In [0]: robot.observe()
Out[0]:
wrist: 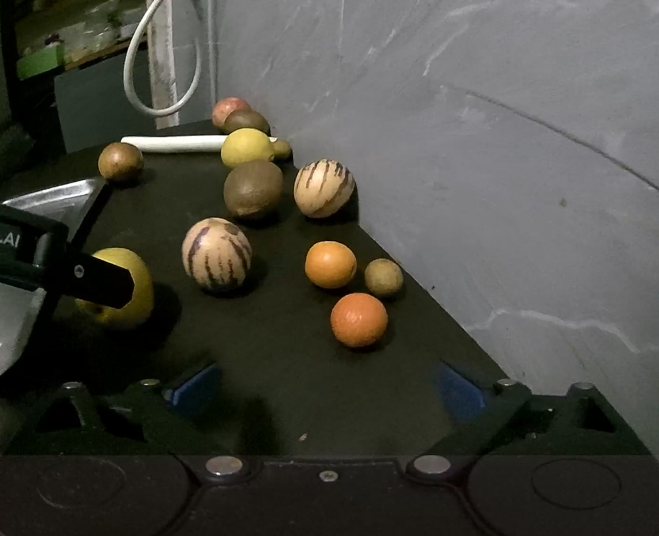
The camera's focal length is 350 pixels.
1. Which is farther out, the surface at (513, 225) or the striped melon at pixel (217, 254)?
The striped melon at pixel (217, 254).
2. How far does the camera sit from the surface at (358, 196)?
Approx. 0.318m.
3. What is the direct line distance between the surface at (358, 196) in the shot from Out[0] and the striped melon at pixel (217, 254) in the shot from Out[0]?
Approx. 0.150m.
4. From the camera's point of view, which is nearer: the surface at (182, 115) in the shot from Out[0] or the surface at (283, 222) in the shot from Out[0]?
The surface at (283, 222) in the shot from Out[0].
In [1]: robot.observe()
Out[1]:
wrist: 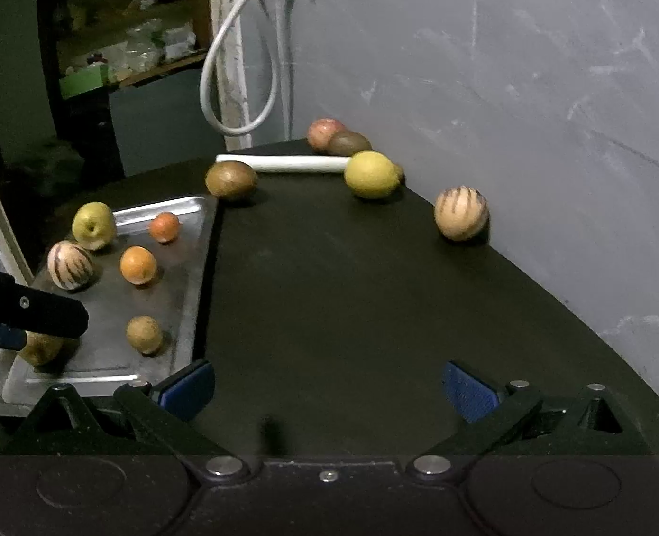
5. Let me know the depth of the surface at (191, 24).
Approx. 1.542m.
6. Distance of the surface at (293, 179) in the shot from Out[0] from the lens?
Approx. 0.395m.
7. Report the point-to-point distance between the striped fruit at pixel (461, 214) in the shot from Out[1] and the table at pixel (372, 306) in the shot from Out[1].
Approx. 0.125m.
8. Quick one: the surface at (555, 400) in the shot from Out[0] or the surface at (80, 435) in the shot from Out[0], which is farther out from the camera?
The surface at (555, 400) in the shot from Out[0].
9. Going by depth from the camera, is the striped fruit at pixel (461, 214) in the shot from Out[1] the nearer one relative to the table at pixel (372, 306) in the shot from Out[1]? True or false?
False.
